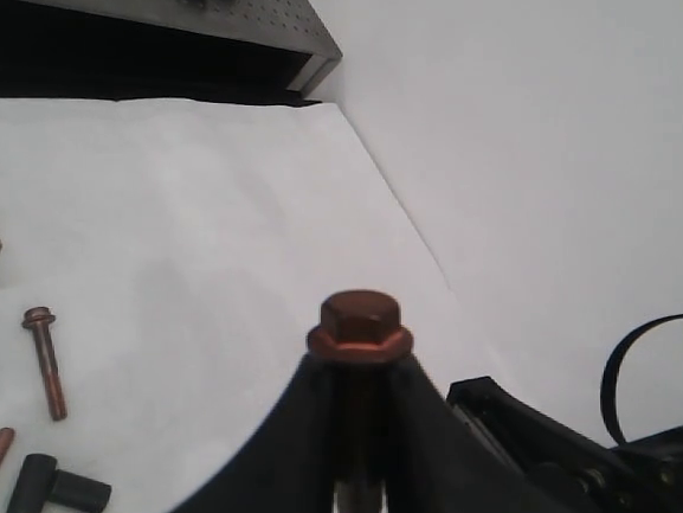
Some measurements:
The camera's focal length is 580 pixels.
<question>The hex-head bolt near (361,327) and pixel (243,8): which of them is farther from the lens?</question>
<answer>pixel (243,8)</answer>
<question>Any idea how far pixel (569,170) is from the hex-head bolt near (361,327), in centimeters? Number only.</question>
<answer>61.3</answer>
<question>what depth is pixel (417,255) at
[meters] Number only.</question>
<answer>0.756</answer>
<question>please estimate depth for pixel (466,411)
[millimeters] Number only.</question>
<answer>219</answer>
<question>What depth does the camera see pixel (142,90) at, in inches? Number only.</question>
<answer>22.6</answer>
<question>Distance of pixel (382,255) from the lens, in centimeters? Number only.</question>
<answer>70.2</answer>
